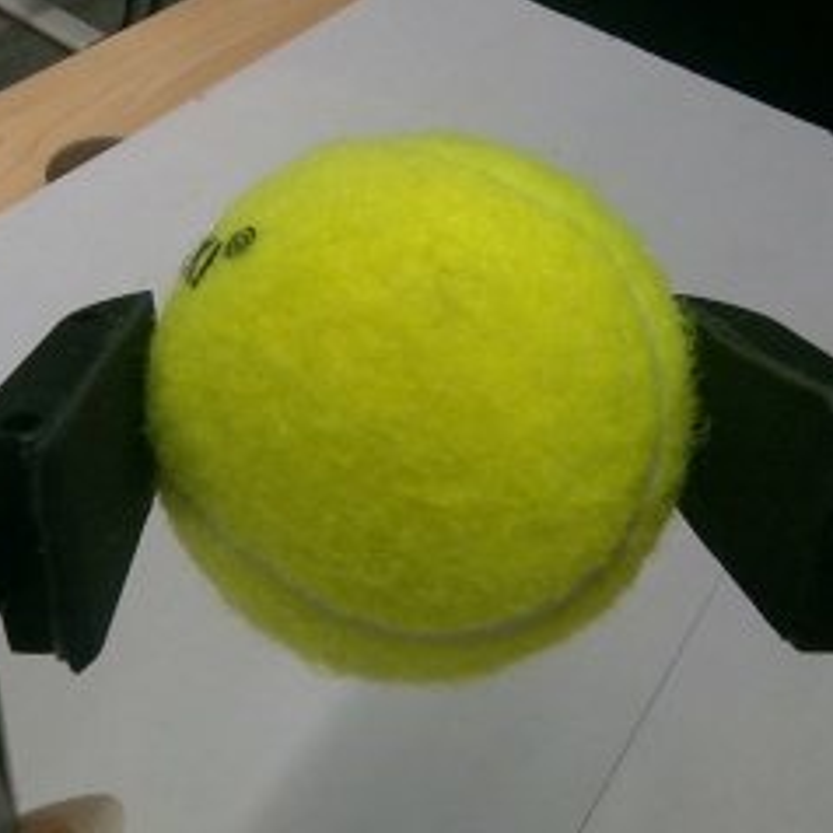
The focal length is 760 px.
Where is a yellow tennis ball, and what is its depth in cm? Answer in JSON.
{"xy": [414, 404], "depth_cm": 8.2}
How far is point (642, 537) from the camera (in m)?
0.09
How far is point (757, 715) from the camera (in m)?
0.21
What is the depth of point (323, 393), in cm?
8.4
